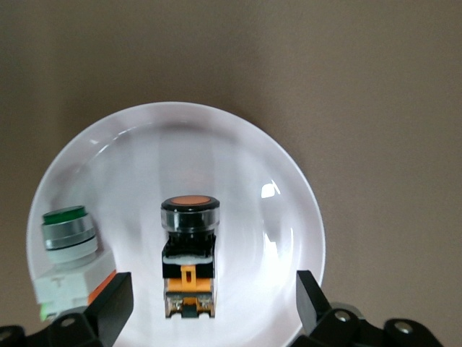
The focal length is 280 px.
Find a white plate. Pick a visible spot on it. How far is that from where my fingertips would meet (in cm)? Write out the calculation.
Where the fingertips would meet: pixel (214, 276), depth ≈ 16.4 cm
White plate: pixel (146, 155), depth ≈ 17.1 cm
Ahead = object depth - fingertip depth = 17.1 - 16.4 = 0.7 cm
Right of the fingertips ≈ -4.2 cm
Down from the fingertips ≈ -7.2 cm
Straight-line distance = √(ahead² + right² + down²) = √(0.7² + (-4.2)² + (-7.2)²) = 8.4 cm
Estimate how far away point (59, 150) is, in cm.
18.1
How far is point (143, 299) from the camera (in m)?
0.185
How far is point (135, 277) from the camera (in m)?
0.183
